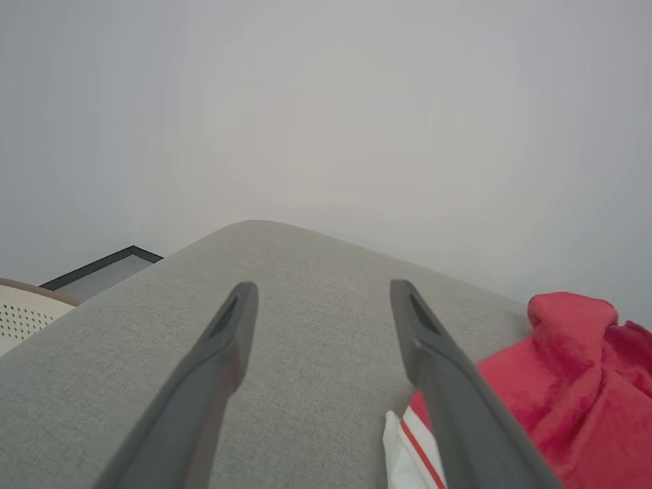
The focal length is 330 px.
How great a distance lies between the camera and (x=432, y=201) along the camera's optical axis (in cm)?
69.9

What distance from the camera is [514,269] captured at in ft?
2.31

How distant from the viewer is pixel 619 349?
0.34m

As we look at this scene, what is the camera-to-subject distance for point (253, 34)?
670 millimetres

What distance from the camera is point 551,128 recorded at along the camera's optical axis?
0.58 meters

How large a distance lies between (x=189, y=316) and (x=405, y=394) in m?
0.21

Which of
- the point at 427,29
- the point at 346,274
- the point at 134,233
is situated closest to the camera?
the point at 346,274

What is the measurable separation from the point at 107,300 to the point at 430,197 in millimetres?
589

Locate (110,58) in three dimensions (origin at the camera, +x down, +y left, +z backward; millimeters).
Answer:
(-440, 509, -763)

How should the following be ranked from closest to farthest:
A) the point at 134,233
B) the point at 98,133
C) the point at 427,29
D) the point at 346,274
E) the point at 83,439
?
the point at 83,439, the point at 346,274, the point at 427,29, the point at 98,133, the point at 134,233

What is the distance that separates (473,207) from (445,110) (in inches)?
7.92

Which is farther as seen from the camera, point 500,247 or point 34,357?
point 500,247

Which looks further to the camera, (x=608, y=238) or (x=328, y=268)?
(x=608, y=238)

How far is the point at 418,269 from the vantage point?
0.51 meters

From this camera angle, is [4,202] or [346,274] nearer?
[346,274]

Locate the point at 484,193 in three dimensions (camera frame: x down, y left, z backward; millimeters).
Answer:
(-102, -315, -662)

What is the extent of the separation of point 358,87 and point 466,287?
43.1 cm

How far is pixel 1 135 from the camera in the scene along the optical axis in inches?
23.34

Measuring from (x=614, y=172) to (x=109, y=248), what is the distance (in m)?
1.21

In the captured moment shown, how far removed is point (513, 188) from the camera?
64.2 cm

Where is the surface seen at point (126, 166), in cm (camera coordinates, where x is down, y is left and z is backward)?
(-21.1, 54.2, -89.9)

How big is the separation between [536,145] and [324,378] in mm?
580

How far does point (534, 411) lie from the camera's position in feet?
0.87
